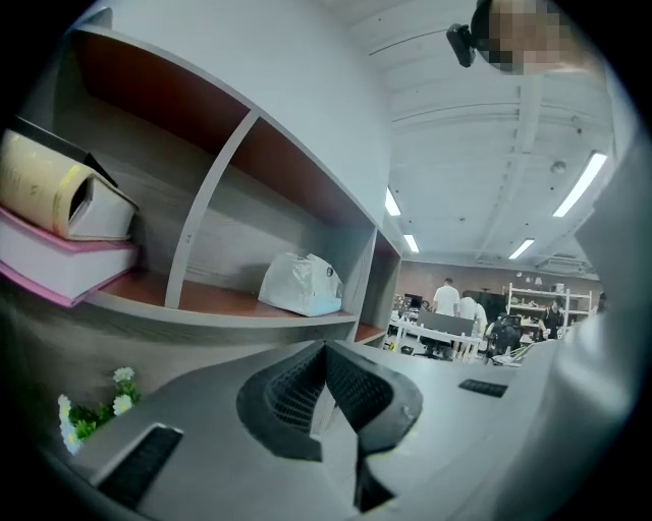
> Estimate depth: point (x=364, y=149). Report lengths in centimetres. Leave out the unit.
56.6
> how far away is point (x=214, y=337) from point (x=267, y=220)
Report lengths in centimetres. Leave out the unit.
23.8
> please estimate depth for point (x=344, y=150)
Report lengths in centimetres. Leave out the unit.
46.6
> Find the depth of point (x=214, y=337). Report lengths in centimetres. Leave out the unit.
21.6
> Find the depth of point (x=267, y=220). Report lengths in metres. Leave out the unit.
0.284
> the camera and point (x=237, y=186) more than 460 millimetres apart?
Nope
